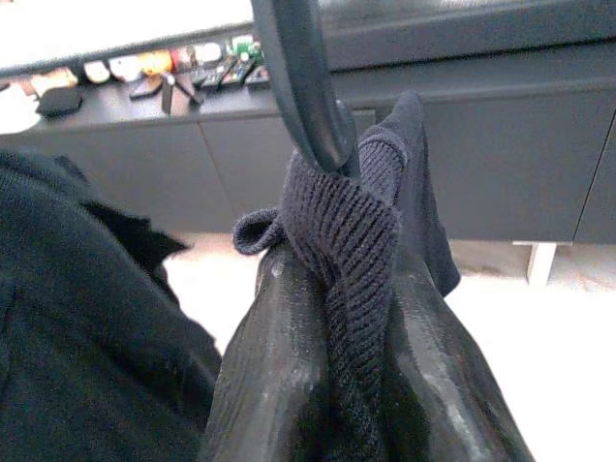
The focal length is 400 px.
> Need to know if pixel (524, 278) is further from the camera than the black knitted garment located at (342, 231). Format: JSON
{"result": true}
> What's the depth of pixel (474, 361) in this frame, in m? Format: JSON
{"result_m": 0.057}
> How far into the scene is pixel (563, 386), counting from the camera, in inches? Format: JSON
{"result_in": 29.9}
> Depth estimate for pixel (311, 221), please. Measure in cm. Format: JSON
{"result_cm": 6.3}
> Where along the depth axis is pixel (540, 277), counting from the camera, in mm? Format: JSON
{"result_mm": 937}
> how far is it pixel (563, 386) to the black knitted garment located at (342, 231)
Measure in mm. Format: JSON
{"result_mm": 911}
